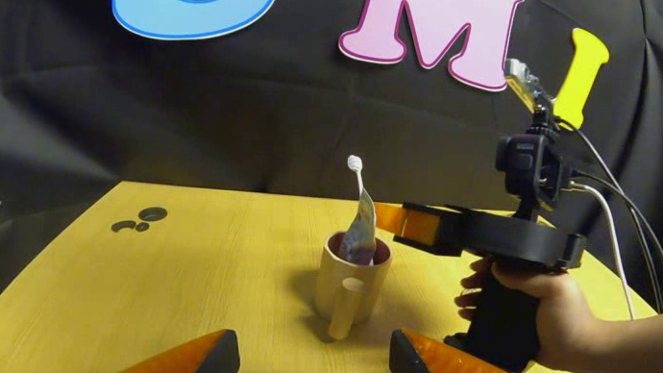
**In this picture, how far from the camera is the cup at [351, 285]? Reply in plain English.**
Maybe 0.264 metres.

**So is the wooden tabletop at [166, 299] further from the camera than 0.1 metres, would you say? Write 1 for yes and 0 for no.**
1

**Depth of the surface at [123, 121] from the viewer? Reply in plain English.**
About 0.462 metres from the camera.

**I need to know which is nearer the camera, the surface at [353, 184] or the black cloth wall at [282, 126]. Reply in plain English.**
The black cloth wall at [282, 126], I think.

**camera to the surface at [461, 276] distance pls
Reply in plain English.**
I'd say 0.450 metres.

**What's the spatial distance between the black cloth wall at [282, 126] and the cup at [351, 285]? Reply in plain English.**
Estimated: 0.360 metres.

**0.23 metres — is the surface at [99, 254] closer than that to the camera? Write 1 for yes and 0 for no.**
0

